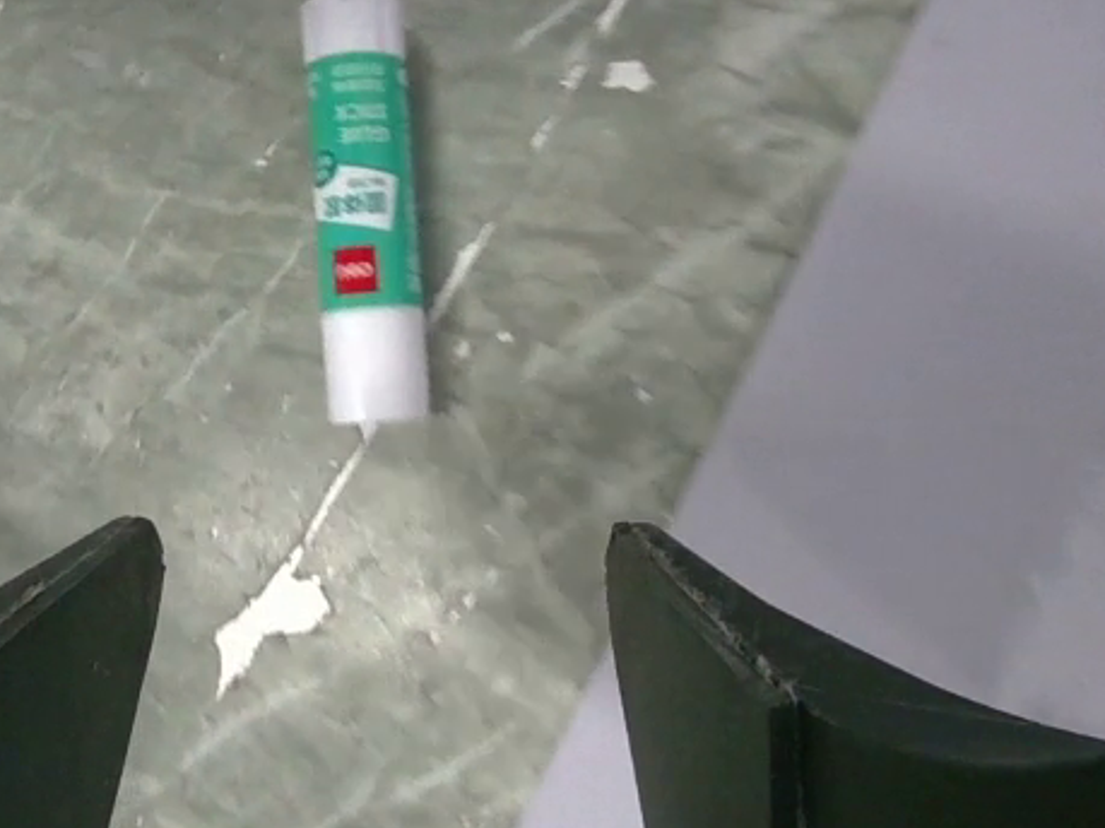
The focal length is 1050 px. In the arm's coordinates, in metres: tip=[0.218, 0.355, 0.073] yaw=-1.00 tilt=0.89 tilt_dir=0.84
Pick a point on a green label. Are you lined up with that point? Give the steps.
Green label: pixel (364, 208)
Where the gripper would land if it went straight down: (493, 501)
Offset right in the image ≈ -0.020 m
Offset up in the image ≈ 0.056 m
Image right, in the arm's axes = (cos(yaw), sin(yaw)) = (cos(-1.00), sin(-1.00)) = (0.540, -0.841)
Image up, in the arm's axes = (-sin(yaw), cos(yaw)) = (0.841, 0.540)
Move = offset right × image right + offset up × image up = -0.020 × (0.540, -0.841) + 0.056 × (0.841, 0.540) = (0.036, 0.047) m
Goal = tip + move = (0.218, 0.355) + (0.036, 0.047) = (0.254, 0.402) m
Length of the move = √(0.036² + 0.047²) = 0.059 m
Lined up (within 0.02 m)? 0.059 ≥ 0.02, so no
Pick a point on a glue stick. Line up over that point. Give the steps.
Glue stick: pixel (357, 87)
Where the gripper would land if it went straight down: (493, 501)
Offset right in the image ≈ -0.021 m
Offset up in the image ≈ 0.078 m
Image right, in the arm's axes = (cos(yaw), sin(yaw)) = (cos(-1.00), sin(-1.00)) = (0.540, -0.841)
Image up, in the arm's axes = (-sin(yaw), cos(yaw)) = (0.841, 0.540)
Move = offset right × image right + offset up × image up = -0.021 × (0.540, -0.841) + 0.078 × (0.841, 0.540) = (0.054, 0.060) m
Goal = tip + move = (0.218, 0.355) + (0.054, 0.060) = (0.272, 0.415) m
Length of the move = √(0.054² + 0.060²) = 0.081 m
Already lined up (within 0.02 m)? 0.081 ≥ 0.02, so no
